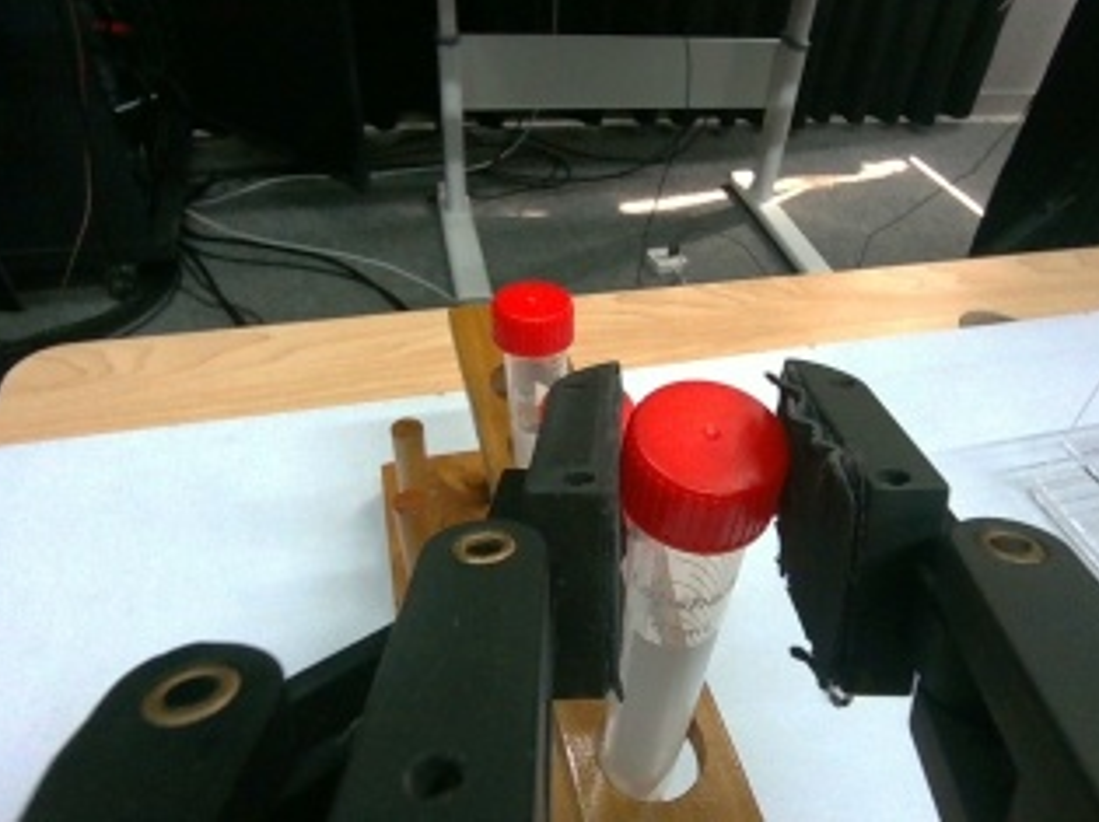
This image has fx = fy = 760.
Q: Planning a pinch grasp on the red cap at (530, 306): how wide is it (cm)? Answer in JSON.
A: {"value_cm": 1.9}
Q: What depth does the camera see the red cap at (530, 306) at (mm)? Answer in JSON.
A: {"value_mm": 190}
